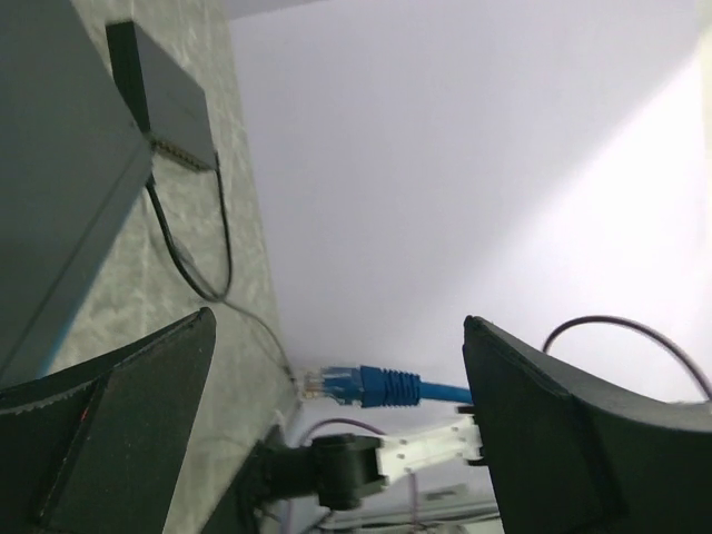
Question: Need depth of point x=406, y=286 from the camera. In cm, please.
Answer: 83.7 centimetres

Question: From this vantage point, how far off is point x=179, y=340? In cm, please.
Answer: 12.0 centimetres

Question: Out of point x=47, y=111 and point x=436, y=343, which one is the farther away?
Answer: point x=436, y=343

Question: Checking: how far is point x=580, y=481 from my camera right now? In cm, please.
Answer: 7.1 centimetres

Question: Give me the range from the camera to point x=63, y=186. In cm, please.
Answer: 22.4 centimetres

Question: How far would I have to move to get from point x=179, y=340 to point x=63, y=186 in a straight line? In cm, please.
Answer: 15.9 centimetres

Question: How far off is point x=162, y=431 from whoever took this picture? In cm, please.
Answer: 11.0 centimetres

